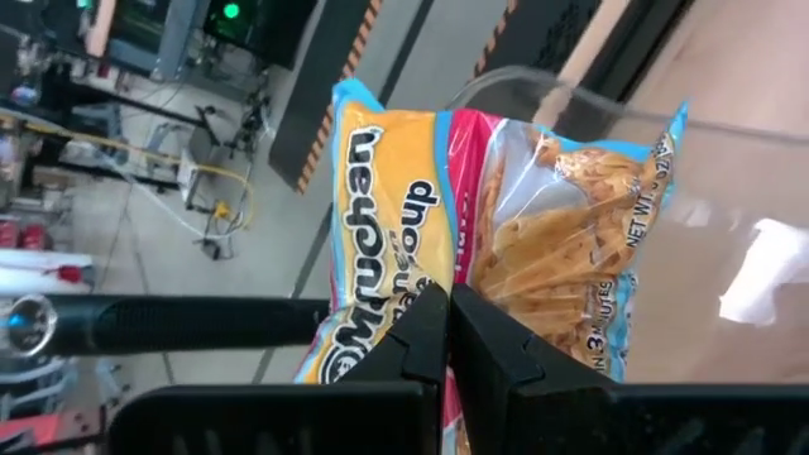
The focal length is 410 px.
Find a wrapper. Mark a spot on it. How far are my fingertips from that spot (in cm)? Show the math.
Where the fingertips would meet: at (446, 303), depth ~ 11.0 cm
Wrapper: at (501, 207), depth ~ 11.7 cm
Forward = object depth - fingertip depth = 11.7 - 11.0 = 0.7 cm
Right of the fingertips ~ 1.6 cm
Down from the fingertips ~ -2.6 cm
Straight-line distance = sqrt(forward**2 + right**2 + down**2) = sqrt(0.7**2 + 1.6**2 + (-2.6)**2) = 3.1 cm
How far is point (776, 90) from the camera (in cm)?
18.2
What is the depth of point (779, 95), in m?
0.18
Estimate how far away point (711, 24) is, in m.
0.20
